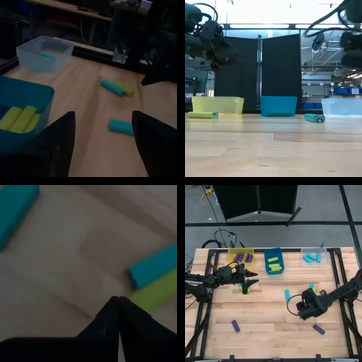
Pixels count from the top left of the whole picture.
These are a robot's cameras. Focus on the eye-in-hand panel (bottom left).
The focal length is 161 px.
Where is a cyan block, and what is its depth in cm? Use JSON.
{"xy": [157, 264], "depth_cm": 17.2}
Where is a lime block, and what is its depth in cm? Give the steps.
Location: (160, 289)
Edge pixels: (155, 280), (167, 300)
Apparent size = sqrt((167 - 155)**2 + (300 - 280)**2) = 23 px
Physical size ~ 2.5 cm
Depth = focal length * physical size / apparent size = 161 * 2.5 / 23 = 17.5 cm
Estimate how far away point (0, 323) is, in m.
0.144
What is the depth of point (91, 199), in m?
0.180
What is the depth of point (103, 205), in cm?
18.2
